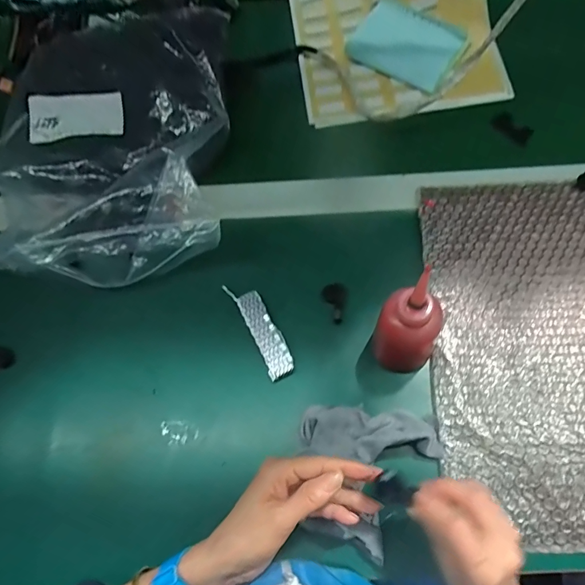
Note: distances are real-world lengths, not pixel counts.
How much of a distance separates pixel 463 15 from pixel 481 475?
2.006 ft

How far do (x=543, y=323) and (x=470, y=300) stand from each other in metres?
0.081

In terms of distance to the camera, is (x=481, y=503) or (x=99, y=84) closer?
(x=481, y=503)

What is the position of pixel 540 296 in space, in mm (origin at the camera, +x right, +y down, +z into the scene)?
(273, 5, 394)

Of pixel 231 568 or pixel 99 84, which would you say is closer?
pixel 231 568

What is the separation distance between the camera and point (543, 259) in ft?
1.348

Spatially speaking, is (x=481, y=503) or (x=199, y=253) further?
(x=199, y=253)

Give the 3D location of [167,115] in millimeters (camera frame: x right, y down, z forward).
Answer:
(-139, -201, 520)

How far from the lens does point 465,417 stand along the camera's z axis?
13.97 inches

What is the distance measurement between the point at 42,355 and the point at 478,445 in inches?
19.52

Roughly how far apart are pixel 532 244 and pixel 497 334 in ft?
0.391

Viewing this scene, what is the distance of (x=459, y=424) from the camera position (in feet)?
1.158

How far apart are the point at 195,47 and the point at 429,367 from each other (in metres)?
0.480

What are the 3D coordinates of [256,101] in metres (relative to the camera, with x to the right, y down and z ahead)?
(-0.041, -0.256, 0.594)

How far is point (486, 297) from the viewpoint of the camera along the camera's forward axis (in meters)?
0.404

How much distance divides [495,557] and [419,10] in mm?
680

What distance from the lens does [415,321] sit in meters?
0.312

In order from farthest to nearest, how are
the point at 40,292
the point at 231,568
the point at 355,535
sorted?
the point at 40,292 → the point at 355,535 → the point at 231,568

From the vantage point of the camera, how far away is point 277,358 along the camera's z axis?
41.5 cm

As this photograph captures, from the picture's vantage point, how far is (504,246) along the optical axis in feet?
1.390

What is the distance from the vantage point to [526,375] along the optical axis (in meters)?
0.364

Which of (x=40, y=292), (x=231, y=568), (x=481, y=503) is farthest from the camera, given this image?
(x=40, y=292)

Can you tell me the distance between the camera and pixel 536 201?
0.438 metres
